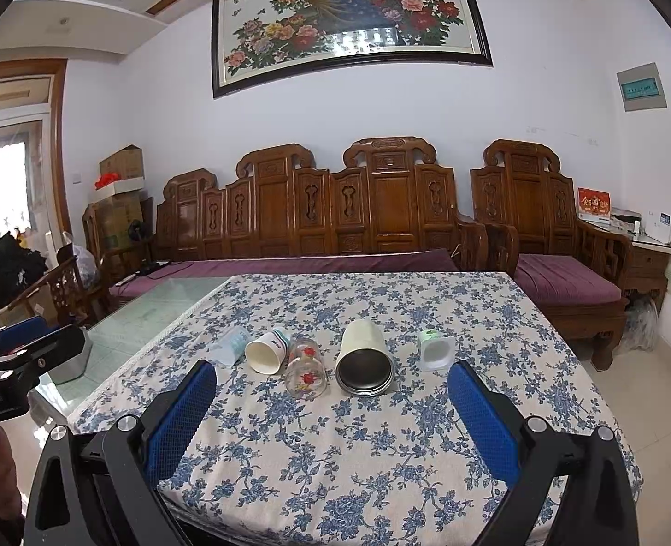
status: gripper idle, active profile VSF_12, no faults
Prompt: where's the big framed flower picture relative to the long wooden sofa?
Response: It hangs on the wall above the sofa.

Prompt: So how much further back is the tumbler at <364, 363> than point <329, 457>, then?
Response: My estimate is 0.4 ft.

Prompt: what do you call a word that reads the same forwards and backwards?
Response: a palindrome

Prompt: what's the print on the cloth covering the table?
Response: It has a blue floral print on an off-white background.

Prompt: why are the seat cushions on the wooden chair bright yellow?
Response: They aren't yellow, the cushion is purple.

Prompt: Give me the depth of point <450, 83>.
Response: Its depth is about 4.2 ft.

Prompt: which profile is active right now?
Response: The active profile is VSF_12.

